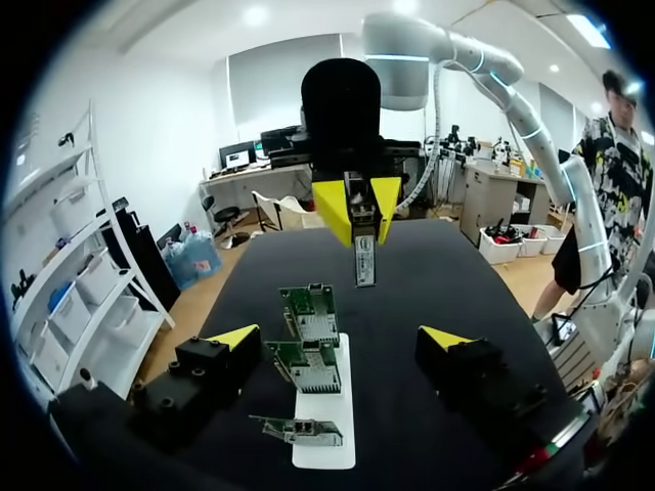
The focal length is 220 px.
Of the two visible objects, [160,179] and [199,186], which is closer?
[160,179]

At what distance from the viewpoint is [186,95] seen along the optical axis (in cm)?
167.4

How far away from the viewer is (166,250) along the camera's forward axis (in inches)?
57.54

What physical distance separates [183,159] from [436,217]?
311.9cm

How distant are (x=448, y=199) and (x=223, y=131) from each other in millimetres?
3311

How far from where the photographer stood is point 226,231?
257.7cm

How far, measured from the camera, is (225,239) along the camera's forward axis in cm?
234.8

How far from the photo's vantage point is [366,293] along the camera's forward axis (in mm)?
439

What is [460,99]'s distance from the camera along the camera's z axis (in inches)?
82.71

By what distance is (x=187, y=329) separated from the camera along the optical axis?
122.5 cm

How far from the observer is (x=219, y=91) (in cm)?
217.7

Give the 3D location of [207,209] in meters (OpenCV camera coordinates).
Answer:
(-1.406, -0.444, 1.991)

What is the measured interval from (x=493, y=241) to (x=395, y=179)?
1870mm

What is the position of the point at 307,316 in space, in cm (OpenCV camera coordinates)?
(-3.9, 8.5, 26.5)

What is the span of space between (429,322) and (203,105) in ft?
11.186

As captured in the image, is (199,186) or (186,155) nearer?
(186,155)

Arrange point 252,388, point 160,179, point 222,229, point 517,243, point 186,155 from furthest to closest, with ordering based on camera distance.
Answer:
point 222,229 → point 186,155 → point 160,179 → point 517,243 → point 252,388

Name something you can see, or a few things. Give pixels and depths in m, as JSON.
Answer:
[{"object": "small silver optical module", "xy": [362, 260], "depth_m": 0.133}, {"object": "boards", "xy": [307, 369], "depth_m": 0.200}]
